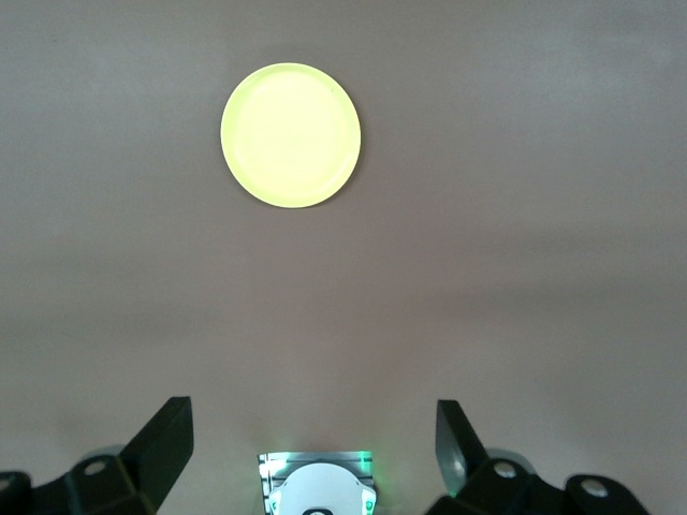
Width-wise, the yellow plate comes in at 19 cm.
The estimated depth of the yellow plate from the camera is 56 cm.
